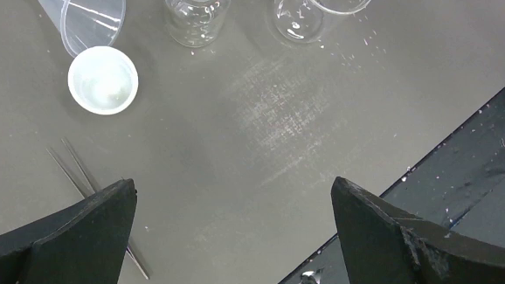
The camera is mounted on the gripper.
Operator: Is the small funnel seen at (84, 5) right of the gripper or left of it?
Robot: left
Operator: Would the gripper still be short of the small funnel seen at (84, 5) after advancing 3.5 inches in the direction it points? (Y/N)
Robot: Y.
